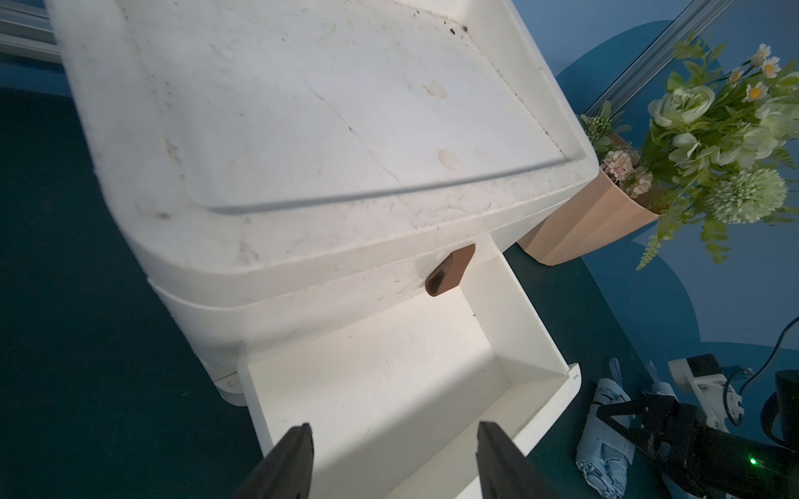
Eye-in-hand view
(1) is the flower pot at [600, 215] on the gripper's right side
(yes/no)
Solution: yes
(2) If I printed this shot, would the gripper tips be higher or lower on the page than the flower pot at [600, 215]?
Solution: lower
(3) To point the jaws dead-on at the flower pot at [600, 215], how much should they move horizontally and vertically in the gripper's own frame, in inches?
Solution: right 11.8, down 1.3
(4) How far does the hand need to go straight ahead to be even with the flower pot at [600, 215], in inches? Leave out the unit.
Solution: 13.0
